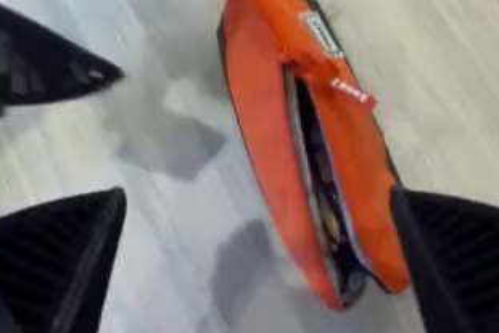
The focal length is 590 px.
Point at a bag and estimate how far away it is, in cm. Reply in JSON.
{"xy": [258, 113], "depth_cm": 37.0}
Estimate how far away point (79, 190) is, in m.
0.453
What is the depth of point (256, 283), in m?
0.422
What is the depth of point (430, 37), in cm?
42.1
